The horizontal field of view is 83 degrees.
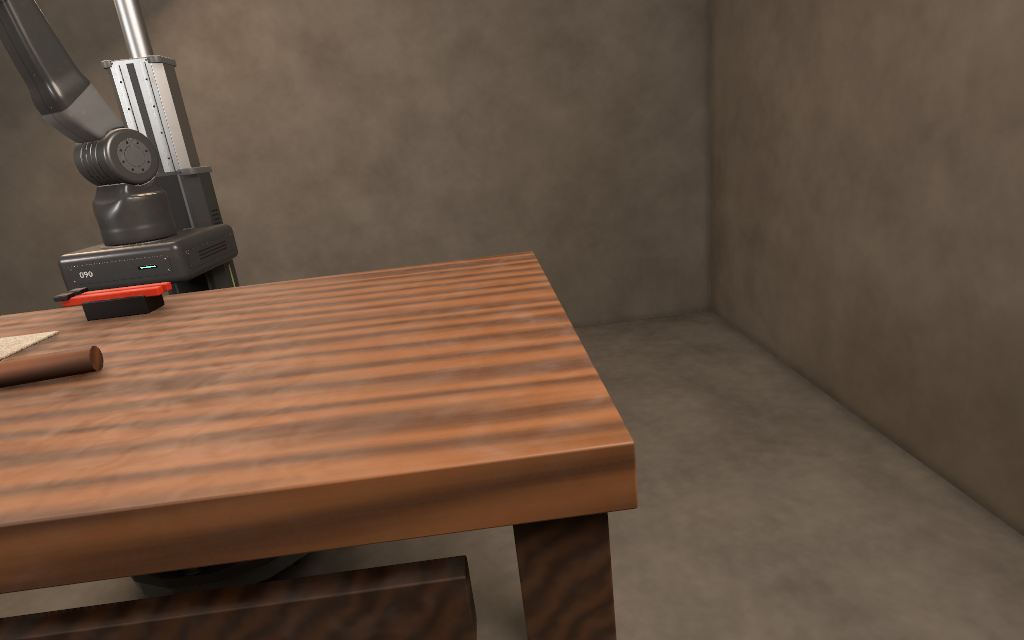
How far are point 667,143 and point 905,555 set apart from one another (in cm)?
201.4

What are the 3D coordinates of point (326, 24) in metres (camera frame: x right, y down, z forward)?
(-0.810, -1.290, 2.520)

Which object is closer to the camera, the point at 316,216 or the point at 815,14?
the point at 815,14

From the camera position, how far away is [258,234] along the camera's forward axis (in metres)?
2.77

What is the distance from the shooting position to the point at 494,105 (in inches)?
104.85

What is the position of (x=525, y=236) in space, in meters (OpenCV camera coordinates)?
(0.067, -0.413, 2.853)

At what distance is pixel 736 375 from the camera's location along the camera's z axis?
2266 mm

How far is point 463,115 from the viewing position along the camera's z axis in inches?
105.02

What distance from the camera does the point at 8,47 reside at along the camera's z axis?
1088 millimetres

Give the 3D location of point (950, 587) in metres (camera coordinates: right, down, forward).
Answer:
(0.911, 0.556, 1.200)

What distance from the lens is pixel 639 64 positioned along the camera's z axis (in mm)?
2650

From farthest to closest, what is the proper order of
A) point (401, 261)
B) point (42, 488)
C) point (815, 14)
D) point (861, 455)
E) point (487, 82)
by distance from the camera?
1. point (401, 261)
2. point (487, 82)
3. point (815, 14)
4. point (861, 455)
5. point (42, 488)

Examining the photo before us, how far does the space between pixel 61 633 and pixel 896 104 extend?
1.92m

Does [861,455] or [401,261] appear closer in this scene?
[861,455]

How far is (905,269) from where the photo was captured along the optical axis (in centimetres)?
157.8

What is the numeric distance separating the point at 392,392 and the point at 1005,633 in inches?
51.50

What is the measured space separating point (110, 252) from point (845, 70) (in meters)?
2.00

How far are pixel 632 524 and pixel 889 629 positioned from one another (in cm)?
56.8

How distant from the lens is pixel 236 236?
276.5 centimetres

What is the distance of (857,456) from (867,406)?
8.91 inches

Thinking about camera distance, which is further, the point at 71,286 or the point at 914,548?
the point at 914,548

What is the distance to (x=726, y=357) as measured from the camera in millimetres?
2442

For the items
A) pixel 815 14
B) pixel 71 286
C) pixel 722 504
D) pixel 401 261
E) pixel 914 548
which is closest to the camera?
pixel 71 286
